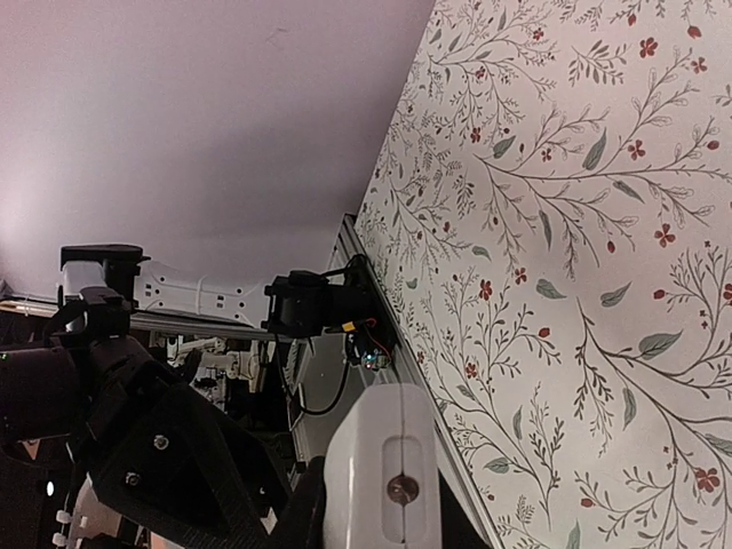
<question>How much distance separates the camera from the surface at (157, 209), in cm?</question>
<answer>approx. 62.4 centimetres</answer>
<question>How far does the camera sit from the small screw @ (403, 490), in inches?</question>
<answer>approx. 2.4 inches</answer>
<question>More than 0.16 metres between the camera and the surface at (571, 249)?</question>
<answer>yes</answer>
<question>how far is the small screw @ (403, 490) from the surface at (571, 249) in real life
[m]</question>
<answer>approx. 0.252 metres</answer>
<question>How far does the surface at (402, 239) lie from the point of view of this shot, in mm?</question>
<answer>approx. 513 millimetres</answer>
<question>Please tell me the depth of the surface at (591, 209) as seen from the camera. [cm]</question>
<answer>approx. 24.6 centimetres</answer>
